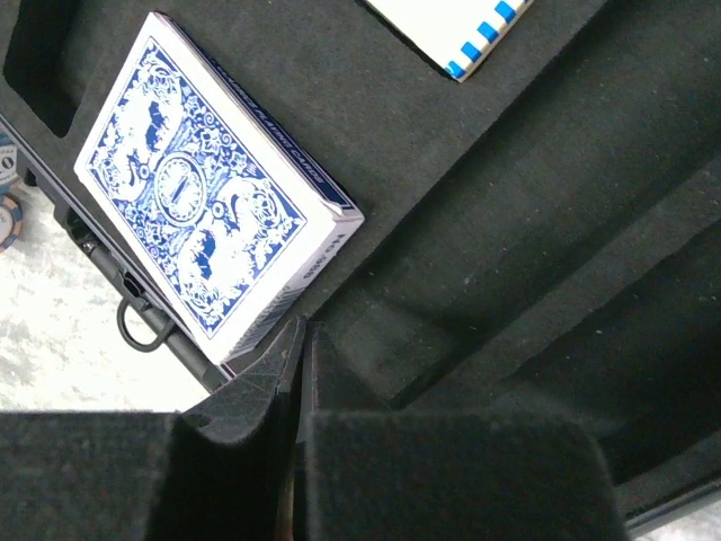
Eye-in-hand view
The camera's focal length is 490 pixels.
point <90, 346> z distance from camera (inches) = 11
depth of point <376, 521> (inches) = 1
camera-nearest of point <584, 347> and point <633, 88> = point <633, 88>
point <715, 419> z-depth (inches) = 5
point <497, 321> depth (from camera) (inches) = 6
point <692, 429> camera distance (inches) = 5
